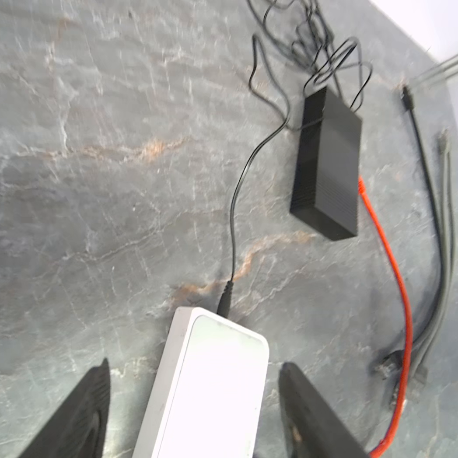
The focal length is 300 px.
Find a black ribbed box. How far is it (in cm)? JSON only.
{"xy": [323, 202], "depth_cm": 27.0}
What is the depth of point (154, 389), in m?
0.183
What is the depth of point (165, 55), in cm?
24.4
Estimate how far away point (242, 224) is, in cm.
25.1
